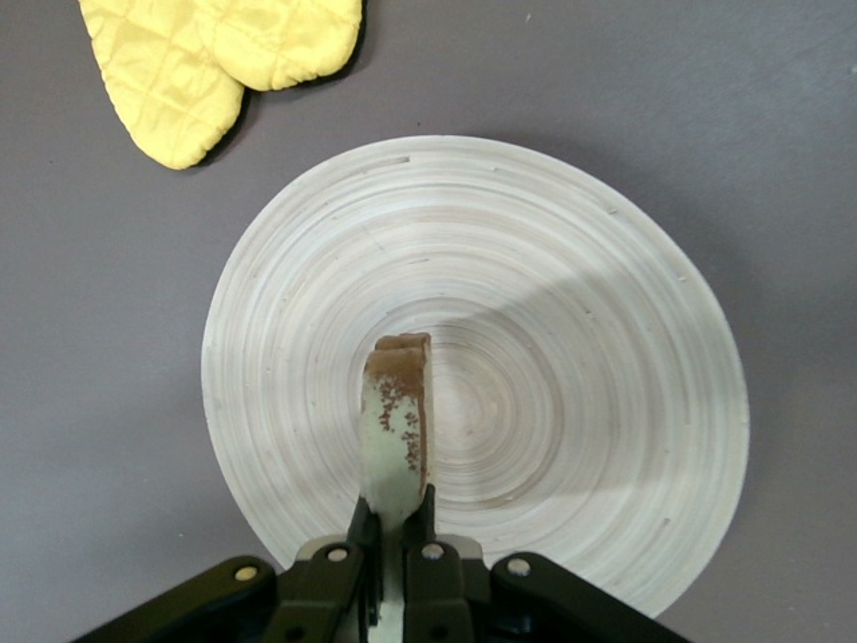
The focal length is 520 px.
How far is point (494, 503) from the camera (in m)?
0.315
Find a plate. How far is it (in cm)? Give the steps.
Location: (593, 427)
Endpoints: (206, 329), (746, 400)
Apparent size = √((746 - 206)² + (400 - 329)²) = 545 px
Actual size ≈ 29.5 cm
Depth = focal length × actual size / apparent size = 520 × 29.5 / 545 = 28.1 cm
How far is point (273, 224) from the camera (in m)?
0.289
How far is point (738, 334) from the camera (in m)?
0.267
